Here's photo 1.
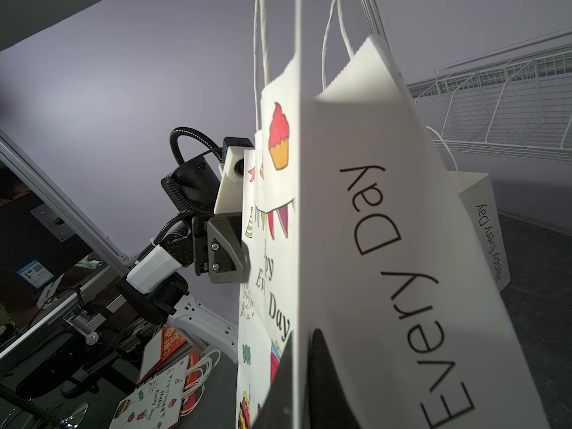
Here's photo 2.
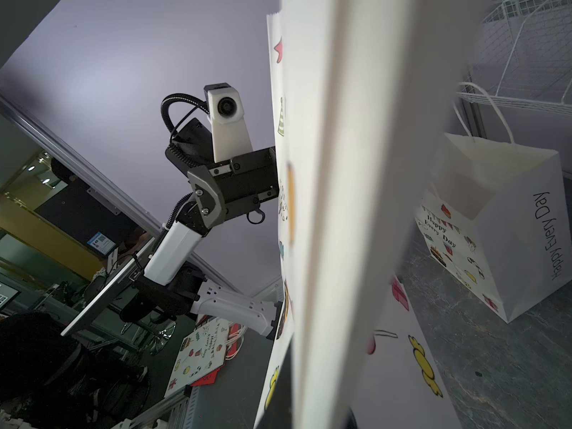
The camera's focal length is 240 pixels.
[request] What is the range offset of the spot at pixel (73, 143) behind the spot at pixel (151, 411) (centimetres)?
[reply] approx. 64.1 centimetres
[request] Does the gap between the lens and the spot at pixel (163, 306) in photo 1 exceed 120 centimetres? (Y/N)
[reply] N
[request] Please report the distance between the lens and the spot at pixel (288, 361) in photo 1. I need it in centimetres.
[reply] approx. 7.6 centimetres
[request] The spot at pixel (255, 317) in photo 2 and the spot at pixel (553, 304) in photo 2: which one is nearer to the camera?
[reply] the spot at pixel (553, 304) in photo 2
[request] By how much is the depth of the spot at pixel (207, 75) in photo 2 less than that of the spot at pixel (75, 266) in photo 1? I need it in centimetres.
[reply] 16.6 centimetres
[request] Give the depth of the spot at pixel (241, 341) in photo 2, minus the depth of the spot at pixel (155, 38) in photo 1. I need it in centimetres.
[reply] 21.7 centimetres
